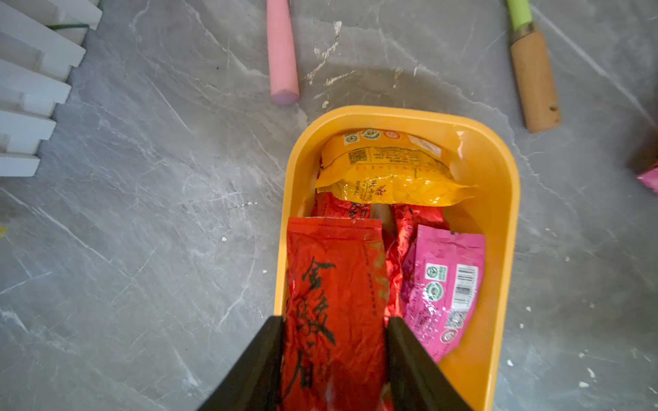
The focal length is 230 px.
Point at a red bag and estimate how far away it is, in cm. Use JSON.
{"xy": [334, 346], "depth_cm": 8.0}
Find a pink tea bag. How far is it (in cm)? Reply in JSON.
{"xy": [444, 263], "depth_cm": 17.8}
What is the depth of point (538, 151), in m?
0.226
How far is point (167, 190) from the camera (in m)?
0.227
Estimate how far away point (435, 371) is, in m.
0.063
